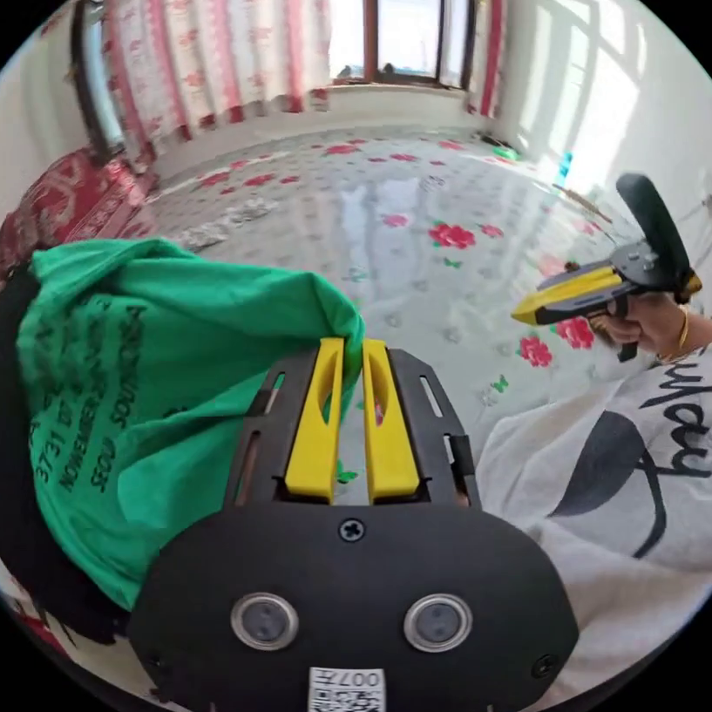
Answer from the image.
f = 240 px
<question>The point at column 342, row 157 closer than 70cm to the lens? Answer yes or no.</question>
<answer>No.</answer>
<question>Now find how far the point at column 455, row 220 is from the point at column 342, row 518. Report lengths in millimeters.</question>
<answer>850mm.</answer>
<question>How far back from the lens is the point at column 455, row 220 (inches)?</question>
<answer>26.7in.</answer>
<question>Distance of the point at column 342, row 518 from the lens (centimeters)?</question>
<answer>5.1cm.</answer>
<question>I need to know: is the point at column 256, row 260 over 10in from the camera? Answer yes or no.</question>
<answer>Yes.</answer>
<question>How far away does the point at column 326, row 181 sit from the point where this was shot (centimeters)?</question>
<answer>86.0cm.</answer>
